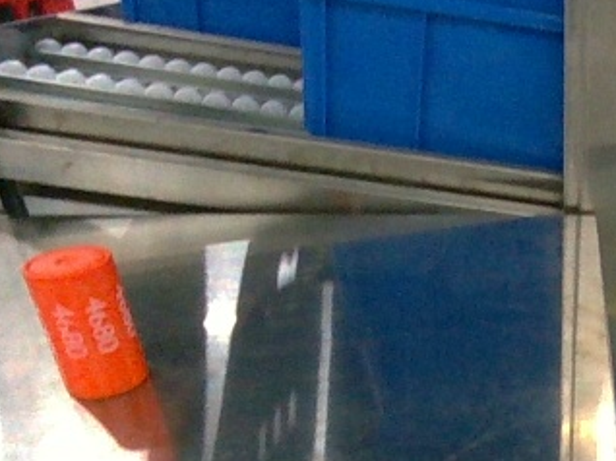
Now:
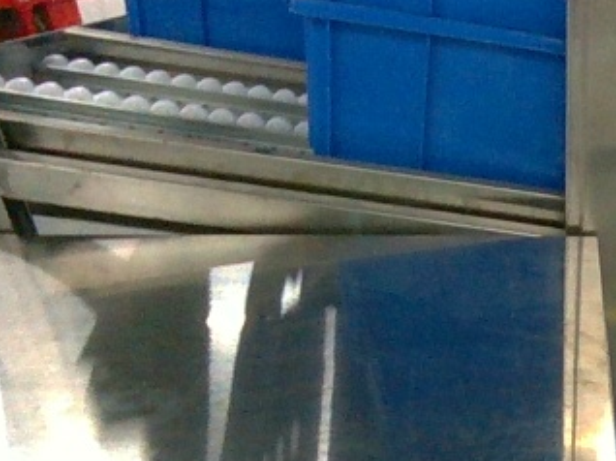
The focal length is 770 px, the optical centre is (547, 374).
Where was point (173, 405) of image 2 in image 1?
[169, 378]
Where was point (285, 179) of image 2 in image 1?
[280, 158]
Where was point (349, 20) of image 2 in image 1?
out of view
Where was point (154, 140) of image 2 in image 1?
[146, 119]
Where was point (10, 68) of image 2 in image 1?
[2, 52]
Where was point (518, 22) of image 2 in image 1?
out of view
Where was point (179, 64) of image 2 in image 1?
[172, 50]
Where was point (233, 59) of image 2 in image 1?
[227, 44]
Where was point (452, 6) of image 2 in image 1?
out of view
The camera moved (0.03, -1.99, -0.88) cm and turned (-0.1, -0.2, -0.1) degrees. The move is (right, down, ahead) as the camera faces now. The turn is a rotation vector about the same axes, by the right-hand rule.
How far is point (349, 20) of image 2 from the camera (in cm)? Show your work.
Same point in image 1: out of view, so can't triangulate
Depth ≈ 75.7 cm
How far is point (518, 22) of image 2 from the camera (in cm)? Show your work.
Same point in image 1: out of view, so can't triangulate
Depth ≈ 76.0 cm
